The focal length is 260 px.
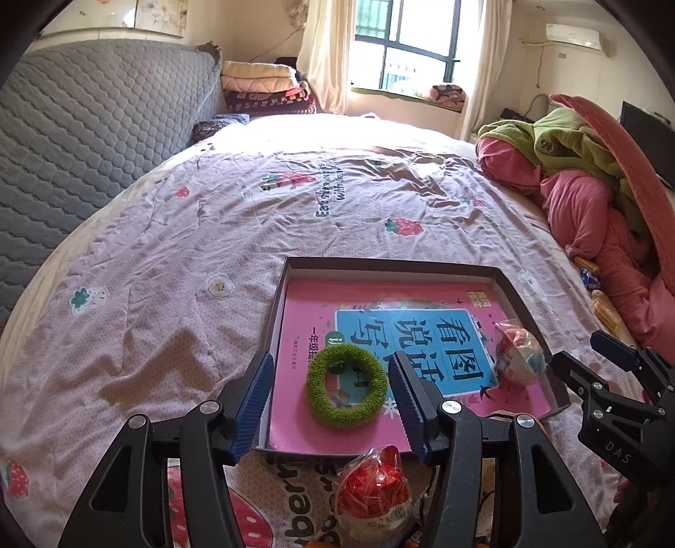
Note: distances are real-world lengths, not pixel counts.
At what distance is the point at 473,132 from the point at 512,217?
2493 millimetres

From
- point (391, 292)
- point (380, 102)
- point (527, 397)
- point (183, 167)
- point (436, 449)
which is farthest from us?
point (380, 102)

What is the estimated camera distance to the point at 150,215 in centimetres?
40.3

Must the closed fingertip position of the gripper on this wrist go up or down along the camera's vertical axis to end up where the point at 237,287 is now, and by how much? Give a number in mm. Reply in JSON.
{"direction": "up", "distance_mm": 37}

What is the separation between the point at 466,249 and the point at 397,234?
0.129 meters

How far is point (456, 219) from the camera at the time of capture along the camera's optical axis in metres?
0.481

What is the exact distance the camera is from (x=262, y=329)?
0.857 ft

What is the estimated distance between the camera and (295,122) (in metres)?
1.085

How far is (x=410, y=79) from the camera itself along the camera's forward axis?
8.061ft

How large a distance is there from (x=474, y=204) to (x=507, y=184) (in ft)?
1.260

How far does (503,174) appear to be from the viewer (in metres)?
0.718

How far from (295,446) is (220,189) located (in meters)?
0.490

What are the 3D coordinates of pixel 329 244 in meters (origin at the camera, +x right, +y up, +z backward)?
(-0.006, 0.067, -0.387)

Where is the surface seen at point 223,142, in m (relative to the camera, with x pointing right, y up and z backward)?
(-0.356, 0.474, -0.693)

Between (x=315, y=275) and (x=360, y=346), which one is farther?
(x=315, y=275)

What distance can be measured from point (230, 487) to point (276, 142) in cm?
87.9

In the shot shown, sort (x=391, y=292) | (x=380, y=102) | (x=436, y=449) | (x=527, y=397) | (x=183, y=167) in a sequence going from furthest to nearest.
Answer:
(x=380, y=102)
(x=183, y=167)
(x=391, y=292)
(x=527, y=397)
(x=436, y=449)

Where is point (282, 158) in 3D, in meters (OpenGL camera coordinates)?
(-0.138, 0.351, -0.629)

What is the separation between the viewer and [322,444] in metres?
0.181

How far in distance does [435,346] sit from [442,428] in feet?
0.663

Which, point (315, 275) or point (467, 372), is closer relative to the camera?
point (467, 372)

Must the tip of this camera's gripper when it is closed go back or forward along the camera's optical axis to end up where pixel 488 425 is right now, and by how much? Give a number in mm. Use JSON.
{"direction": "back", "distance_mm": 63}

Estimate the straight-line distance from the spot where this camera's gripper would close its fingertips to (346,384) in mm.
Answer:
109

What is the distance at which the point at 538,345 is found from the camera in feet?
0.641

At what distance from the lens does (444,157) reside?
2.601 feet

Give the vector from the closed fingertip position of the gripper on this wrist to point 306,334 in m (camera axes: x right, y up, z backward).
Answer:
(-0.027, -0.012, -0.135)

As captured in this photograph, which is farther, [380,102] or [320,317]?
[380,102]
